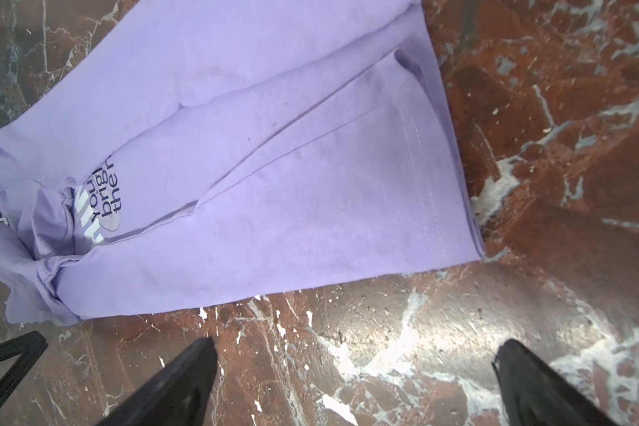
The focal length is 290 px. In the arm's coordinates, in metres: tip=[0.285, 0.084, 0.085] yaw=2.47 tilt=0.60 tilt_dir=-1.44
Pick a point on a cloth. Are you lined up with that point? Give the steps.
Cloth: at (237, 159)
Going straight down, the gripper lands at: (410, 273)
Gap right in the picture ~ -0.126 m
Gap up in the picture ~ 0.063 m
Picture right, in the arm's axes = (cos(yaw), sin(yaw)) = (cos(2.47), sin(2.47)) = (-0.783, 0.622)
Picture up, in the arm's axes = (-sin(yaw), cos(yaw)) = (-0.622, -0.783)
Move = gap right * picture right + gap up * picture up = -0.126 * (-0.783, 0.622) + 0.063 * (-0.622, -0.783) = (0.059, -0.128) m
Target = tip + move = (0.285, 0.084) + (0.059, -0.128) = (0.344, -0.044) m
Length of the move = sqrt(0.059**2 + (-0.128)**2) = 0.141 m
Lined up (within 0.02 m)? 0.141 >= 0.02, so no
